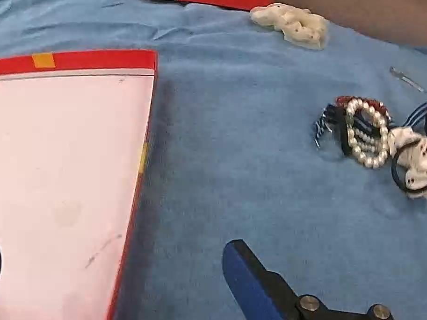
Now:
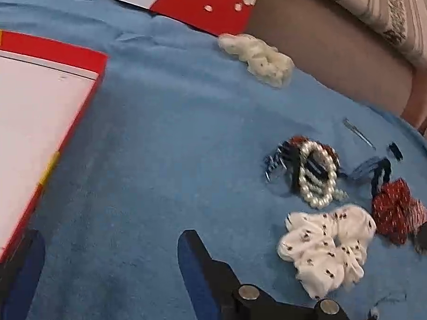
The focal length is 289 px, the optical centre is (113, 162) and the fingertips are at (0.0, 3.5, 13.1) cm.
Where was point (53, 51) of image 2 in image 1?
[105, 59]
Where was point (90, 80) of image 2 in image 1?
[149, 77]
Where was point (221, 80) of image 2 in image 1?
[262, 54]
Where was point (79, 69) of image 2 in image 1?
[135, 69]
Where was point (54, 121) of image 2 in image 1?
[127, 120]
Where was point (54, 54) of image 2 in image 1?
[108, 62]
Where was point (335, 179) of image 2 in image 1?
[387, 134]
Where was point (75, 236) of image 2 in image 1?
[170, 224]
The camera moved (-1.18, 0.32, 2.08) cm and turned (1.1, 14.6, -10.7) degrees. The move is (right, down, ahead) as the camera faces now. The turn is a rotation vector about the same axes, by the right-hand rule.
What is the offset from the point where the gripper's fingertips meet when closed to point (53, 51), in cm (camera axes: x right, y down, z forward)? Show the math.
Match in image 1: (105, 59)
Lens distortion: too large to triangulate
Depth ≈ 25.1 cm
Right of the camera ≈ -5.6 cm
Down from the camera ≈ -10.4 cm
Offset = (right, down, depth) − fingertips = (-5.6, -10.4, 25.1) − (0.0, 3.5, 13.1) = (-5.6, -13.9, 12.0) cm
Would the fingertips close on that exact spot? no
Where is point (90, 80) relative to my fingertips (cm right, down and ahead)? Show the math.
Match in image 1: (149, 77)
Lens distortion: too large to triangulate
Depth ≈ 25.9 cm
Right of the camera ≈ -2.1 cm
Down from the camera ≈ -7.6 cm
Offset = (right, down, depth) − fingertips = (-2.1, -7.6, 25.9) − (0.0, 3.5, 13.1) = (-2.1, -11.1, 12.8) cm
Would the fingertips close on that exact spot? no
